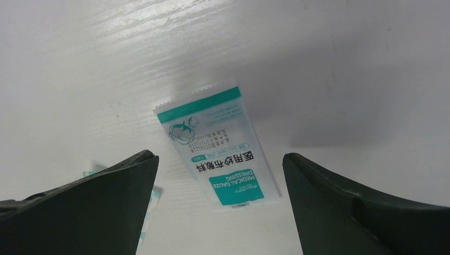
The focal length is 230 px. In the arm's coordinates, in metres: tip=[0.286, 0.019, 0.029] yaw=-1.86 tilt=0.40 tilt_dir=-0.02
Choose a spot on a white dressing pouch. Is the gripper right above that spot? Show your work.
White dressing pouch: at (204, 119)
Where the gripper would land: (222, 140)
Offset right in the image ~ -0.013 m
Offset up in the image ~ 0.016 m
Image right, in the arm's axes = (cos(yaw), sin(yaw)) = (cos(-1.86), sin(-1.86)) = (-0.285, -0.958)
Image up, in the arm's axes = (-sin(yaw), cos(yaw)) = (0.958, -0.285)
Move = offset right * image right + offset up * image up = -0.013 * (-0.285, -0.958) + 0.016 * (0.958, -0.285) = (0.019, 0.008) m
New position = tip + move = (0.286, 0.019) + (0.019, 0.008) = (0.305, 0.027) m
Distance to move = sqrt(0.019**2 + 0.008**2) = 0.021 m
Lined up (within 0.02 m)? 0.021 >= 0.02, so no
